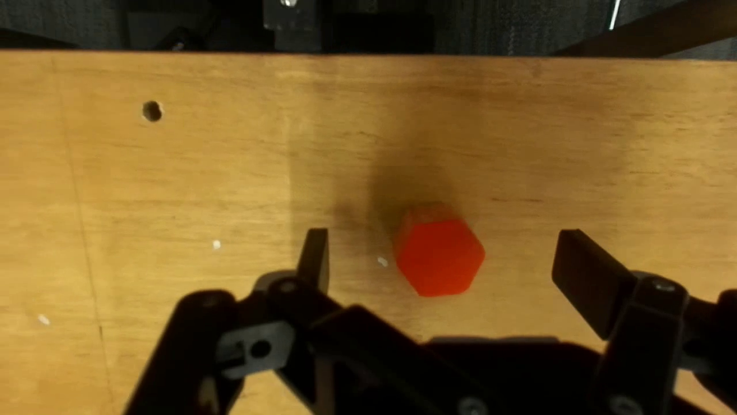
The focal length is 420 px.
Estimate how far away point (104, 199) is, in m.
0.206
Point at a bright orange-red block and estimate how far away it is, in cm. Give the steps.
Location: (439, 248)
Edges: (404, 275), (468, 227)
Size in the image = √((468 − 404)² + (275 − 227)²) = 80 px
Actual size ≈ 3.5 cm
Depth = focal length × actual size ÷ size in the image = 420 × 3.5 ÷ 80 = 18.4 cm
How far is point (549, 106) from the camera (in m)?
0.199
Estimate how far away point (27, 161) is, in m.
0.200
